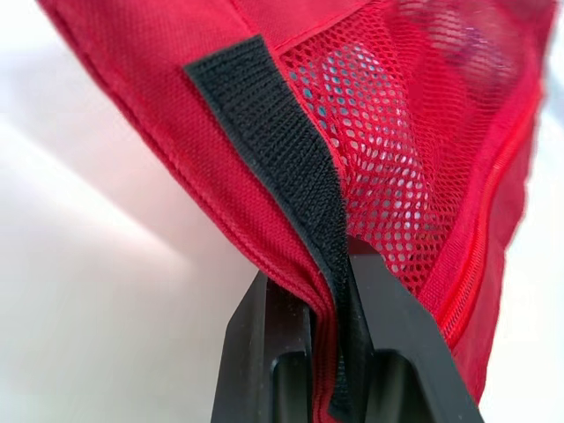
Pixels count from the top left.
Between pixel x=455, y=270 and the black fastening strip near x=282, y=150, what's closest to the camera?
the black fastening strip near x=282, y=150

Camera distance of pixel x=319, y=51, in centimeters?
about 11.5 centimetres

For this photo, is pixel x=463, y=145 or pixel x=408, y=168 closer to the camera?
pixel x=408, y=168

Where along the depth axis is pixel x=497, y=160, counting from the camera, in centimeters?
about 15.4 centimetres

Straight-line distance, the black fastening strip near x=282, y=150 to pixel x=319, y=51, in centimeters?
about 6.7 centimetres

